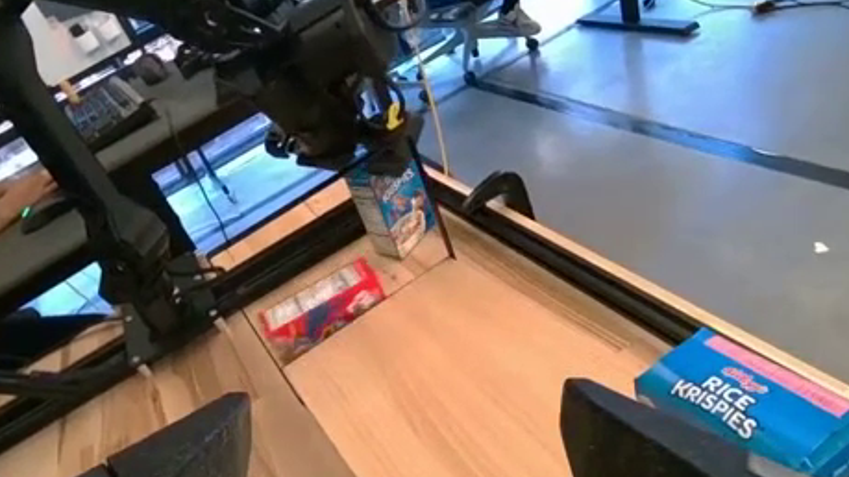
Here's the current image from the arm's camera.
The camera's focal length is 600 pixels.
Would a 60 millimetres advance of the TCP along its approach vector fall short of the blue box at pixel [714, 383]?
Yes.

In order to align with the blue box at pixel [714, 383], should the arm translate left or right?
right

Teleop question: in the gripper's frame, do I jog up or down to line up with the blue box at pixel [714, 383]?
Down.

